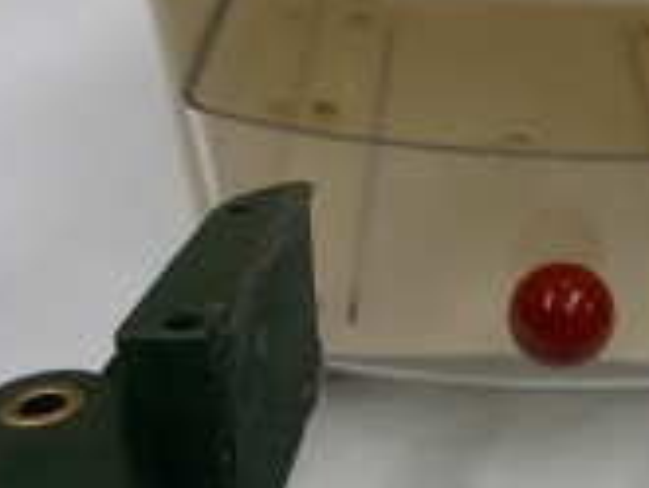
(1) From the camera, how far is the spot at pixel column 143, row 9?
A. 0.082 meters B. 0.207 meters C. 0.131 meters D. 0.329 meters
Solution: D
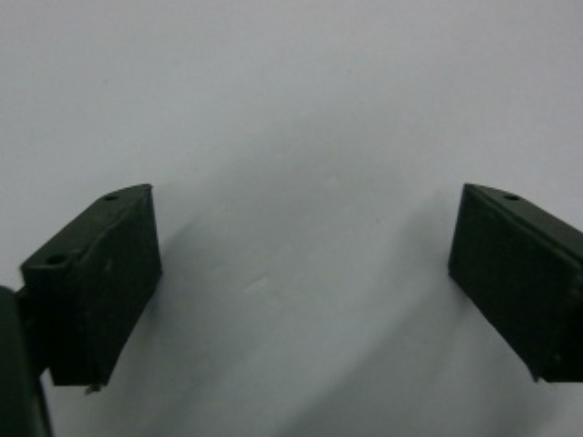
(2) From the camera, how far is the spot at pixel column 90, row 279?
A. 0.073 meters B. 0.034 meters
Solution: A
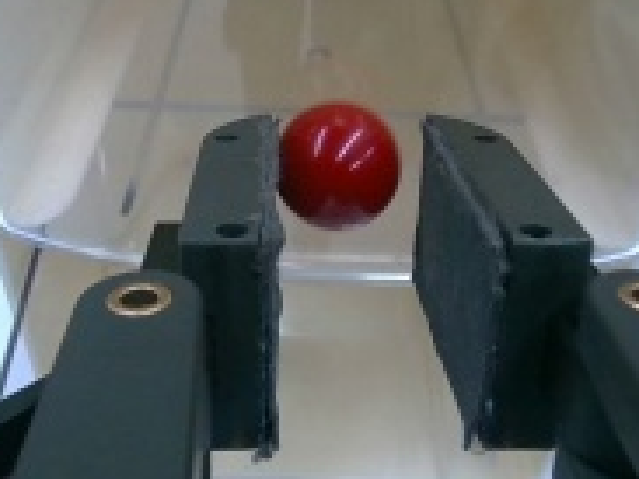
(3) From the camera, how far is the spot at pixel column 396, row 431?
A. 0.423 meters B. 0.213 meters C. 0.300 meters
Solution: B
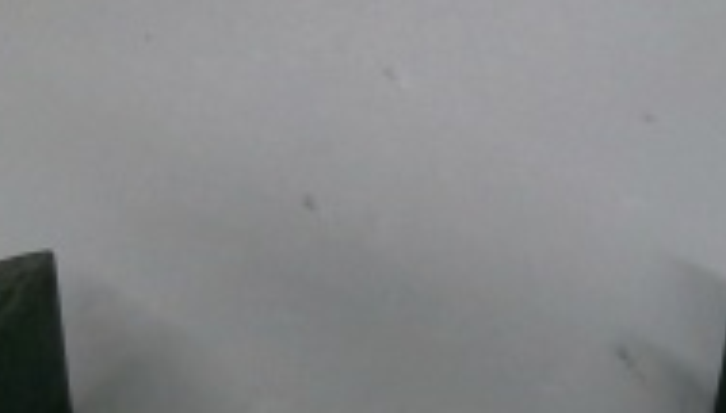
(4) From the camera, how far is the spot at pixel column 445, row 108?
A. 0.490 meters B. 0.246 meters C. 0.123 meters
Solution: C
